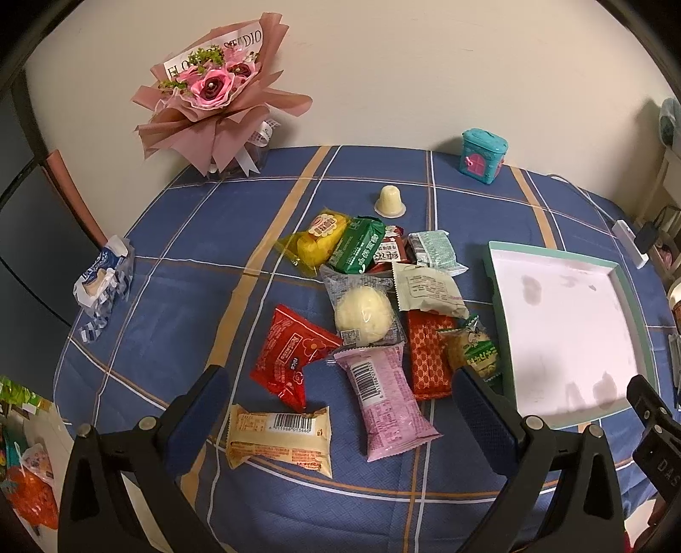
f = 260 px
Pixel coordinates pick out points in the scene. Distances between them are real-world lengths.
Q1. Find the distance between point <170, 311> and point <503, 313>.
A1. 419 millimeters

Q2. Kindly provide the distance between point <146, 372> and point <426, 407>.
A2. 338 millimeters

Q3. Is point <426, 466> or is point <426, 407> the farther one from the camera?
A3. point <426, 407>

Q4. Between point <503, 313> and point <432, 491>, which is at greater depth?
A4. point <503, 313>

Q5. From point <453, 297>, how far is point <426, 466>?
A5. 172 millimeters

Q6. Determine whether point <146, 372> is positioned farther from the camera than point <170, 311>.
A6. no

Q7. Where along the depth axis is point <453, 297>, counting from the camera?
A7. 257 millimeters

